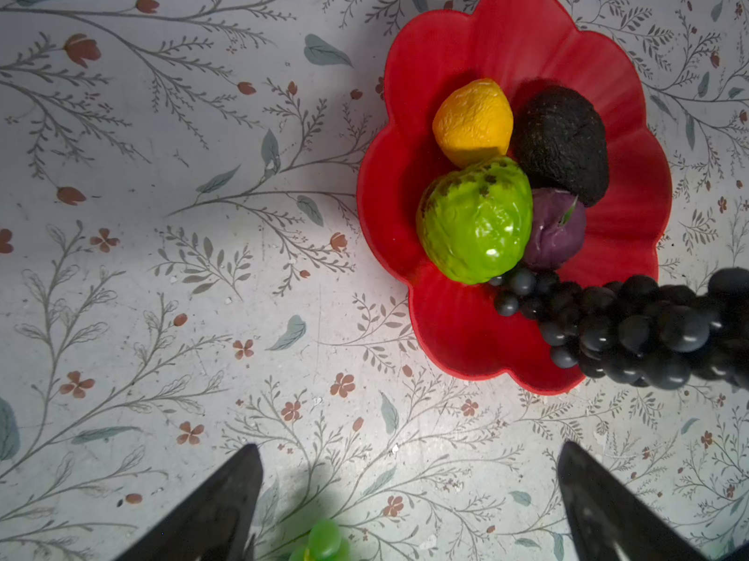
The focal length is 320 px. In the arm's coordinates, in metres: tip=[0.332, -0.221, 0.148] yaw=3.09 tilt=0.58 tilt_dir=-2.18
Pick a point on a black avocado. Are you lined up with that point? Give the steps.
Black avocado: pixel (559, 127)
Spot straight below the gripper: (340, 363)
Offset right in the picture ≈ 0.140 m
Offset up in the picture ≈ 0.151 m
Picture right, in the arm's axes = (cos(yaw), sin(yaw)) = (cos(3.09), sin(3.09)) = (-0.999, 0.052)
Picture up, in the arm's axes = (-sin(yaw), cos(yaw)) = (-0.052, -0.999)
Move = offset right * picture right + offset up * picture up = 0.140 * (-0.999, 0.052) + 0.151 * (-0.052, -0.999) = (-0.148, -0.144) m
New position = tip + move = (0.332, -0.221) + (-0.148, -0.144) = (0.184, -0.365) m
Distance to move = sqrt((-0.148)^2 + (-0.144)^2) = 0.206 m
Lined up (within 0.02 m)? 0.206 >= 0.02, so no
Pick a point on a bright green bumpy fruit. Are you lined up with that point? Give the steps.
Bright green bumpy fruit: pixel (474, 211)
Spot straight below the gripper: (340, 363)
Offset right in the picture ≈ 0.064 m
Offset up in the picture ≈ 0.088 m
Picture right, in the arm's axes = (cos(yaw), sin(yaw)) = (cos(3.09), sin(3.09)) = (-0.999, 0.052)
Picture up, in the arm's axes = (-sin(yaw), cos(yaw)) = (-0.052, -0.999)
Move = offset right * picture right + offset up * picture up = 0.064 * (-0.999, 0.052) + 0.088 * (-0.052, -0.999) = (-0.069, -0.085) m
New position = tip + move = (0.332, -0.221) + (-0.069, -0.085) = (0.263, -0.306) m
Distance to move = sqrt((-0.069)^2 + (-0.085)^2) = 0.109 m
Lined up (within 0.02 m)? 0.109 >= 0.02, so no
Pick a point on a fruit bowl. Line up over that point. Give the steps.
Fruit bowl: pixel (518, 43)
Spot straight below the gripper: (340, 363)
Offset right in the picture ≈ 0.119 m
Offset up in the picture ≈ 0.211 m
Picture right, in the arm's axes = (cos(yaw), sin(yaw)) = (cos(3.09), sin(3.09)) = (-0.999, 0.052)
Picture up, in the arm's axes = (-sin(yaw), cos(yaw)) = (-0.052, -0.999)
Move = offset right * picture right + offset up * picture up = 0.119 * (-0.999, 0.052) + 0.211 * (-0.052, -0.999) = (-0.130, -0.205) m
New position = tip + move = (0.332, -0.221) + (-0.130, -0.205) = (0.202, -0.426) m
Distance to move = sqrt((-0.130)^2 + (-0.205)^2) = 0.243 m
Lined up before the move (within 0.02 m)? 0.243 >= 0.02, so no
